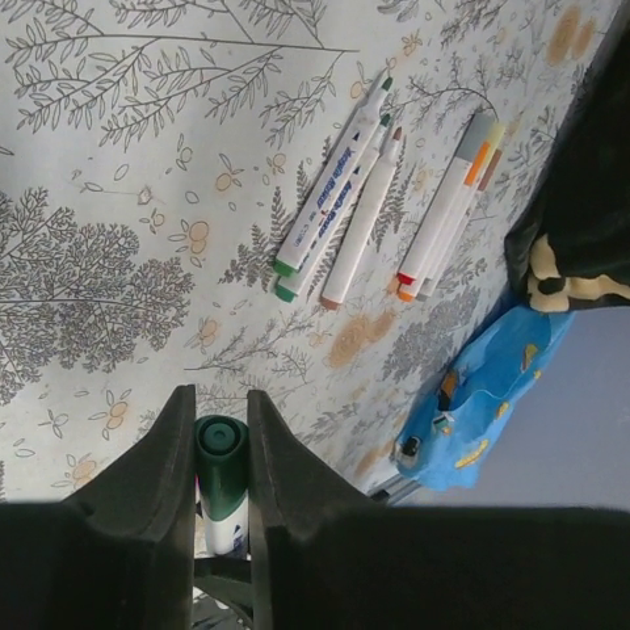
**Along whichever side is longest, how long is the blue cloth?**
The maximum extent of the blue cloth is roughly 23.2cm.

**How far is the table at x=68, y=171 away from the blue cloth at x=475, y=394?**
The direct distance between the table and the blue cloth works out to 51.9cm.

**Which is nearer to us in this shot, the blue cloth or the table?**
Checking the blue cloth against the table, the one with less depth is the table.

